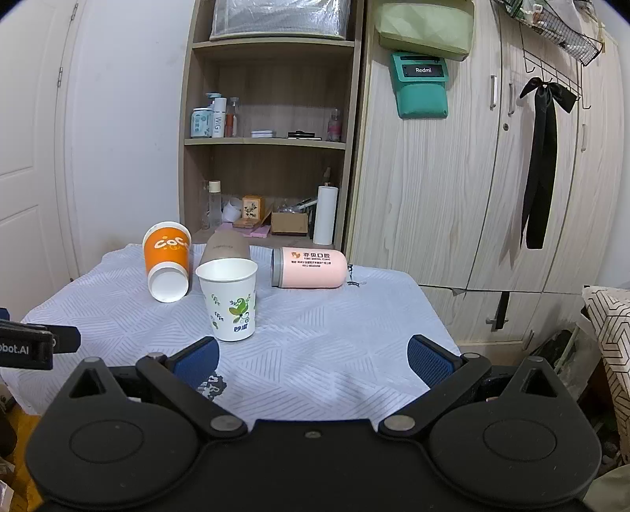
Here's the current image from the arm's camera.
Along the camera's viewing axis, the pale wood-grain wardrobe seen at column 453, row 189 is 69.3 cm out.
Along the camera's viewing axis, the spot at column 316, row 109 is 91.9 cm out.
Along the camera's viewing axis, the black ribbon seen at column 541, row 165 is 54.2 cm out.
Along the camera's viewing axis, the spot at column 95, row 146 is 101.4 cm out.
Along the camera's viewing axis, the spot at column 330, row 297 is 43.1 cm out.
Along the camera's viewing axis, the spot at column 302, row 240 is 91.6 cm out.
